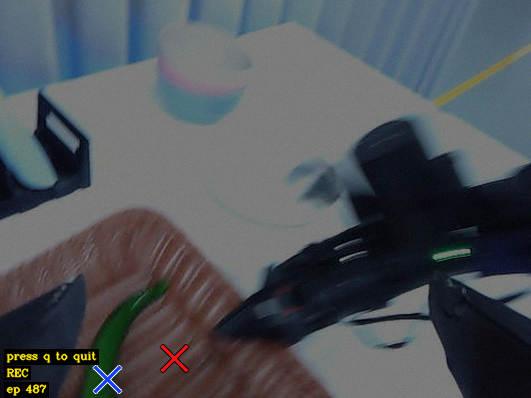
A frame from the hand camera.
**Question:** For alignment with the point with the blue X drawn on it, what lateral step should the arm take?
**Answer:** Left 24 millimetres

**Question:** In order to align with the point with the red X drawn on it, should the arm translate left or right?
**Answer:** Left

